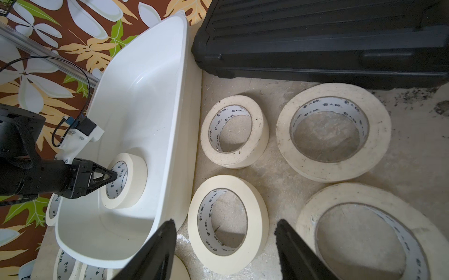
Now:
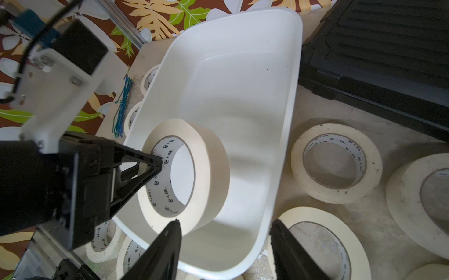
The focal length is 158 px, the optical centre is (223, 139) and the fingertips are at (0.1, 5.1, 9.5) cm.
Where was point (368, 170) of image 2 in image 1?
[253, 126]
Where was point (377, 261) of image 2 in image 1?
[281, 205]
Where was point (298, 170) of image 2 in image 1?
[205, 147]
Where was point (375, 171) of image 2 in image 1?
[258, 125]
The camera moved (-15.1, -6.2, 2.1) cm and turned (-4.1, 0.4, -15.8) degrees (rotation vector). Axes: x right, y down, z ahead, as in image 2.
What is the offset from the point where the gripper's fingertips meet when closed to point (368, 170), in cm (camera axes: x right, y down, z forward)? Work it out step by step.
Match in image 1: (253, 126)
Lens distortion: small
Corrected for the turn = (253, 126) rotated by (4.1, -0.4, 15.8) degrees = (256, 123)
Parallax in x = 256 − 368 = -112 px
Pixels from centre = 256 − 223 = 33 px
Depth = (focal length × move right − pixels from centre × move ahead) ÷ parallax = (158 × (-15.1) − 33 × 2.1) ÷ (-112) = (-2385.8 − 69.3) ÷ (-112) = -2455.1 ÷ (-112) = 21.9 cm
Right of the camera ≈ 20.2 cm
Down from the camera ≈ 4.0 cm
Offset = (right, down, depth) − fingertips = (20.2, 4.0, 21.9) − (0.1, 5.1, 9.5) = (20.1, -1.1, 12.4) cm
Would the fingertips close on that exact spot? no
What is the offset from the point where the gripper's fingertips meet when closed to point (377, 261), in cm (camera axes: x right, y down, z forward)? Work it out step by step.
Match in image 1: (281, 205)
Lens distortion: small
Corrected for the turn = (281, 205) rotated by (4.1, -0.4, 15.8) degrees = (260, 205)
Parallax in x = 260 − 377 = -117 px
Pixels from centre = 260 − 223 = 37 px
Depth = (focal length × move right − pixels from centre × move ahead) ÷ parallax = (158 × (-15.1) − 37 × 2.1) ÷ (-117) = (-2385.8 − 77.7) ÷ (-117) = -2463.5 ÷ (-117) = 21.1 cm
Right of the camera ≈ 20.7 cm
Down from the camera ≈ 15.3 cm
Offset = (right, down, depth) − fingertips = (20.7, 15.3, 21.1) − (0.1, 5.1, 9.5) = (20.6, 10.2, 11.6) cm
Would the fingertips close on that exact spot? no
